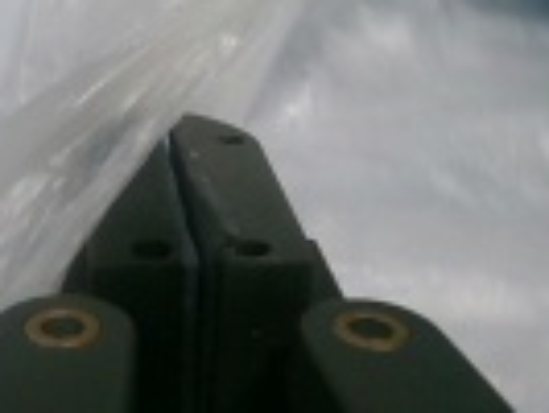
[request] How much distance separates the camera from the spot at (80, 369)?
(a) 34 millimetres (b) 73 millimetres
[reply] (b)
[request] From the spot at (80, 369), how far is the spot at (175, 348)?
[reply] 17 millimetres.
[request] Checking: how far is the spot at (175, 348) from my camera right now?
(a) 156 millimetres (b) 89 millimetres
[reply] (b)
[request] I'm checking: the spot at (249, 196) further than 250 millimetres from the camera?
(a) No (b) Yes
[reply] (a)
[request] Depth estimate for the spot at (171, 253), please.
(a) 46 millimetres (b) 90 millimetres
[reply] (b)
